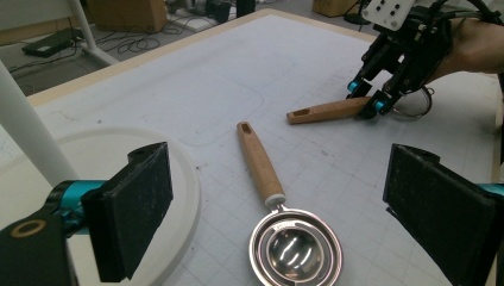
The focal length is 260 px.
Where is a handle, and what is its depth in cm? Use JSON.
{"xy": [345, 109], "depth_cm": 34.1}
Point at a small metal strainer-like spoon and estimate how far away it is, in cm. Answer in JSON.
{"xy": [295, 249], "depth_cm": 20.9}
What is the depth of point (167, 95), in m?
0.38
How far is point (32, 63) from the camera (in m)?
1.72
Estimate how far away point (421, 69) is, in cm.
29.5
